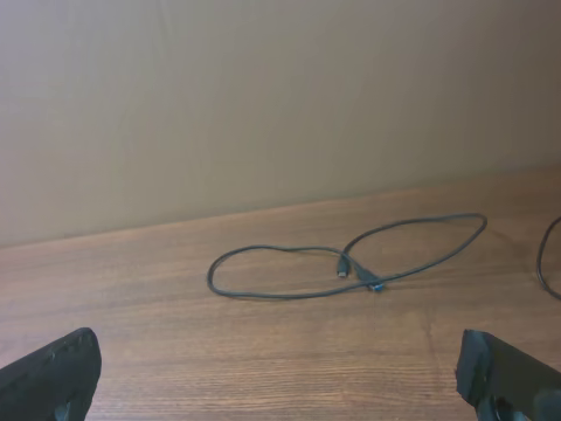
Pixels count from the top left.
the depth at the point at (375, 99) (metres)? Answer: Looks like 0.557 m.
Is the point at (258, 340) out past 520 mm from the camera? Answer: No
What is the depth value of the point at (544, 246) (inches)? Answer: Looks like 15.8 in.
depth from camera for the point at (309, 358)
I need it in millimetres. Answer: 336 mm or so.
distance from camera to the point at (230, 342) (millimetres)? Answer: Close to 376 mm.
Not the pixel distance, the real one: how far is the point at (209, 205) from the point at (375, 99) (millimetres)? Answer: My estimate is 326 mm.
